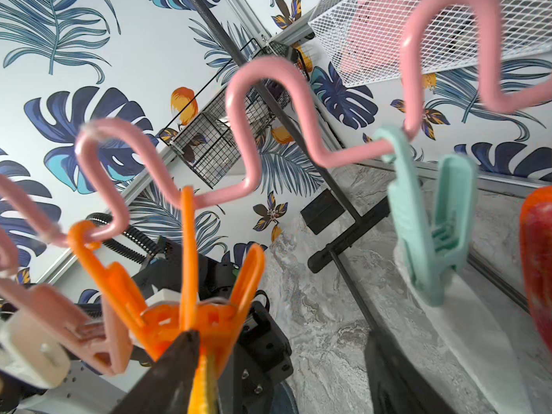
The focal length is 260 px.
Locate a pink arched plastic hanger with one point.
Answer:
[269,68]

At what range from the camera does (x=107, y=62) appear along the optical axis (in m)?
0.597

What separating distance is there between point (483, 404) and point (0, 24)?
3.238 feet

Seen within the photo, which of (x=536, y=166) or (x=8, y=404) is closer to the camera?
(x=8, y=404)

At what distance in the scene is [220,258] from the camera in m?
0.841

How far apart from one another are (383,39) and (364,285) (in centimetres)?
40.5

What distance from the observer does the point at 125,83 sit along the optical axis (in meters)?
0.619

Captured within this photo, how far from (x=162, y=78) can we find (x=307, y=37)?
365 mm

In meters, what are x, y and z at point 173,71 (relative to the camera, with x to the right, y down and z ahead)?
(-0.255, -0.318, 0.653)

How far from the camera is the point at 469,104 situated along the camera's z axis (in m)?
0.440

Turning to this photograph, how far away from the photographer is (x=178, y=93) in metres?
0.670

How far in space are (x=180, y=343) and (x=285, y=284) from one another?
2.007ft

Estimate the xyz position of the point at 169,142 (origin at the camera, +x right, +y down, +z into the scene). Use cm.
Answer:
(-26.5, -15.2, 66.2)

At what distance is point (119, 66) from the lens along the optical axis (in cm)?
60.6

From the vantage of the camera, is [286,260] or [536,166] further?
[286,260]

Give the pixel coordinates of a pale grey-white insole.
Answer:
[478,333]

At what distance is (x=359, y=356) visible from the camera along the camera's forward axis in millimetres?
453

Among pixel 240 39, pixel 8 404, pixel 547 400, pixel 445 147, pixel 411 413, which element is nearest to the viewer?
pixel 411 413

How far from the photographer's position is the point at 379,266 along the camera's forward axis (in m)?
0.532
